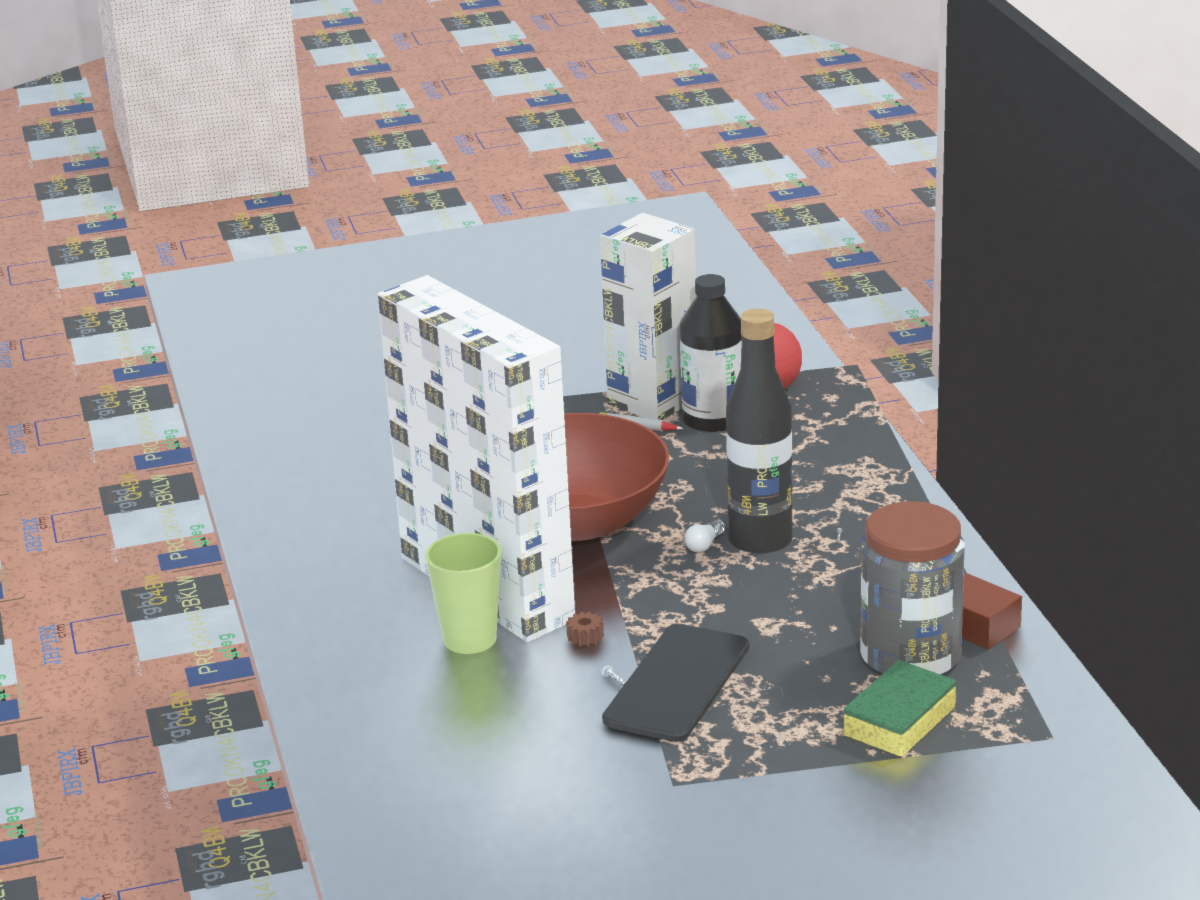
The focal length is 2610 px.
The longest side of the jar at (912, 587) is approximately 0.14 m.
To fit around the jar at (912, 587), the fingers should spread 0.08 m.
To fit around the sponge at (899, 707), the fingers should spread 0.06 m.
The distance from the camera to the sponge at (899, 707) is 2.15 m.
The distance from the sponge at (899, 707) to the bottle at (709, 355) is 0.56 m.
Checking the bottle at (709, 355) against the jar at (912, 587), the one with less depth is the jar.
